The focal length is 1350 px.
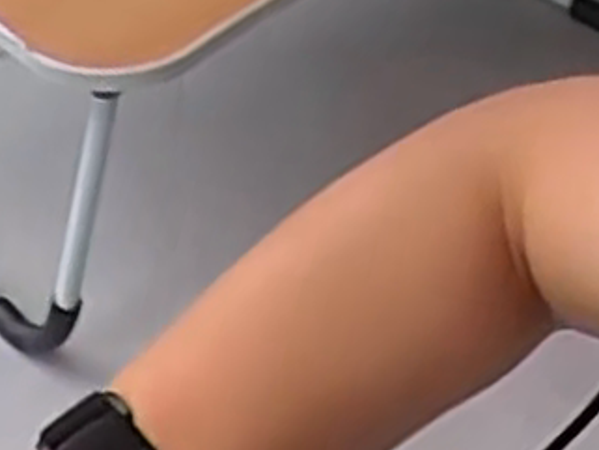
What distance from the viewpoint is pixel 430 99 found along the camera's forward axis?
1.290 m

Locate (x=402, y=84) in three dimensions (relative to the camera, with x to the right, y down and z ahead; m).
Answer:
(0.095, -0.130, 1.262)

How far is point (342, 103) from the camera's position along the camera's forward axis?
4.143ft

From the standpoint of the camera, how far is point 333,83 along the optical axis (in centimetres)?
124.7

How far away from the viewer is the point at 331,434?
0.403m

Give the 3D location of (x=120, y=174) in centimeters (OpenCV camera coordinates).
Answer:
(-14.5, -4.0, 108.1)

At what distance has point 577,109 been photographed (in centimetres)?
41.6

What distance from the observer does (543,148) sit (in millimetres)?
402

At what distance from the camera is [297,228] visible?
0.398m

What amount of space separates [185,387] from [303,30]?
2.694ft

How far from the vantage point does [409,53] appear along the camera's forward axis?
1250 millimetres

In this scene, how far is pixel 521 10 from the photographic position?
50.37 inches

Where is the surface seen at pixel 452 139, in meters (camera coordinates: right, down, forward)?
(0.046, -0.026, 0.419)
